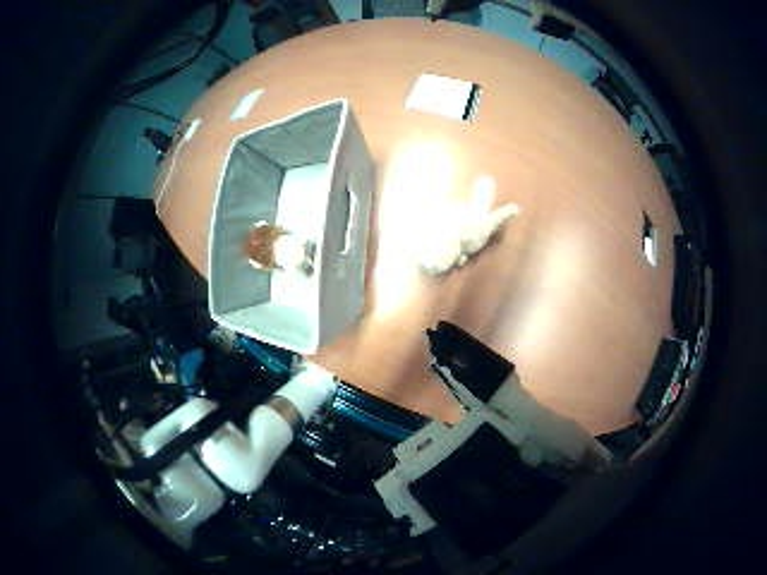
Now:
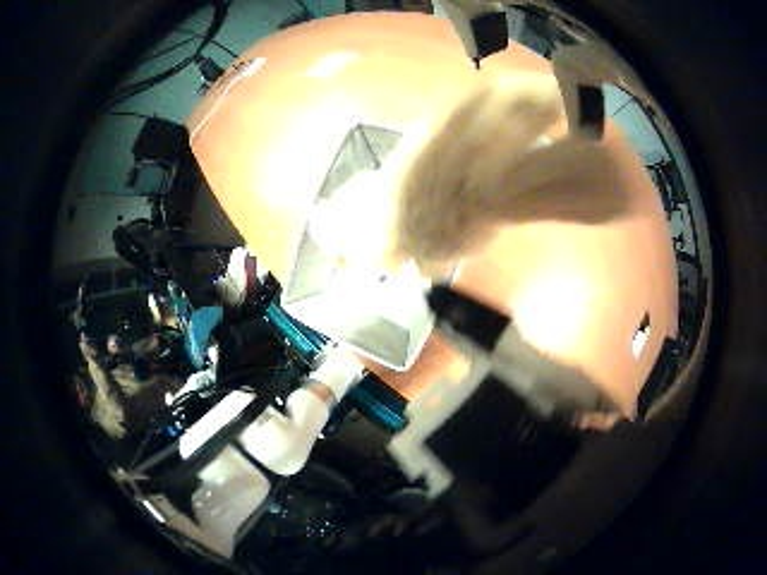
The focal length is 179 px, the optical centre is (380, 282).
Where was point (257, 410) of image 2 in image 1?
[216, 424]
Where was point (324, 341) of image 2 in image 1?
[290, 357]
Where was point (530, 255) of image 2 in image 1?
[462, 188]
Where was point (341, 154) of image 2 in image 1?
[231, 170]
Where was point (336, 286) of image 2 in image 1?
[277, 294]
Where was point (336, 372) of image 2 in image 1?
[304, 388]
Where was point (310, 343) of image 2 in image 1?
[280, 364]
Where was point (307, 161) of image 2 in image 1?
hidden
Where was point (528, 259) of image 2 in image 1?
[461, 194]
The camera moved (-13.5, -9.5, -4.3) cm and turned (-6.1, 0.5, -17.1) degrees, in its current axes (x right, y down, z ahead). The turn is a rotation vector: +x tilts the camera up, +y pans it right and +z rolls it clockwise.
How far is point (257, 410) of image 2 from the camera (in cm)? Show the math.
Match in image 1: (216, 424)
Lens distortion: too large to triangulate
Estimated depth ~ 24.3 cm
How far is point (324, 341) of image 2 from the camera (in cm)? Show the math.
Match in image 1: (290, 357)
Lens distortion: too large to triangulate
Estimated depth ~ 52.2 cm
